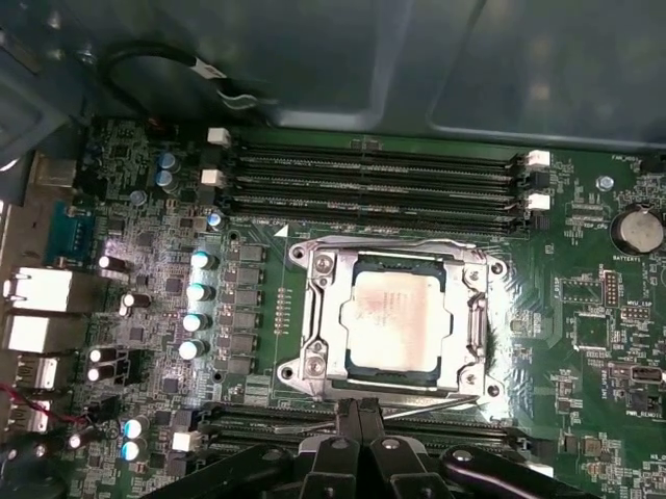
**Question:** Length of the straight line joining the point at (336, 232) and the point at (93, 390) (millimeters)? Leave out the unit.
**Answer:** 136

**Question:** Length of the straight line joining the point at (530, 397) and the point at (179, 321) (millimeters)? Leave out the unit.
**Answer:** 167

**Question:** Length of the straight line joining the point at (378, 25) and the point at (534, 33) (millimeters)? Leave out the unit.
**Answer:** 50

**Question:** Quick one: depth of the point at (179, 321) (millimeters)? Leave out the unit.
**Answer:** 195

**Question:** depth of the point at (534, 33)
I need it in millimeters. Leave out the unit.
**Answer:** 131

